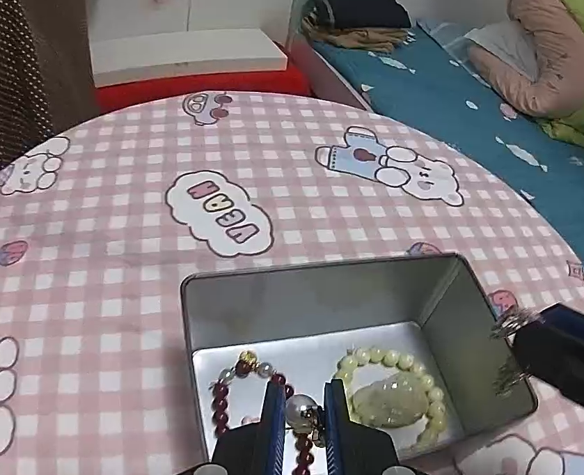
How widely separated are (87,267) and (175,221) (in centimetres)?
7.1

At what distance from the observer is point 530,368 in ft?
0.396

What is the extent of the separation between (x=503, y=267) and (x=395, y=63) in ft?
3.884

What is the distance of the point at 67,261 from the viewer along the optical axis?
26.0 cm

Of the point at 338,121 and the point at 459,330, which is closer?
the point at 459,330

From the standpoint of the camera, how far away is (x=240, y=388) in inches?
8.53

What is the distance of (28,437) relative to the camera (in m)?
0.177

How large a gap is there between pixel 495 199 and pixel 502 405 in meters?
0.249

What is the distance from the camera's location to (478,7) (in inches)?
64.34

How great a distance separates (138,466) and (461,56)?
171.0cm

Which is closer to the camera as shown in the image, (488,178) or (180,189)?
(180,189)

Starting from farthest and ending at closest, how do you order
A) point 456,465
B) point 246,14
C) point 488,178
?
point 246,14 > point 488,178 > point 456,465

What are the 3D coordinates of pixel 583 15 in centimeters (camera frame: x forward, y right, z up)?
(106.1, 95.3, 78.2)

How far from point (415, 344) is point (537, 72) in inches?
54.20

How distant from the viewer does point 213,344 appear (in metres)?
0.227

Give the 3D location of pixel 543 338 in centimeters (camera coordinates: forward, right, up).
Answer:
(11.9, 8.1, -3.1)

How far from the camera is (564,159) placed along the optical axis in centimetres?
112.6

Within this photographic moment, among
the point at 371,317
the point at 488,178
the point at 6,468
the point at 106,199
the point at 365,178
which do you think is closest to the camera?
the point at 6,468

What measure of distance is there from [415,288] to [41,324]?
0.222 meters

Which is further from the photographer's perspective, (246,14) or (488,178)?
(246,14)

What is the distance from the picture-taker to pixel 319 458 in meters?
0.196

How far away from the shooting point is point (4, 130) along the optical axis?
640 mm

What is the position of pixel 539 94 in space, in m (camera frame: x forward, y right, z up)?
(1.193, 0.796, 0.492)
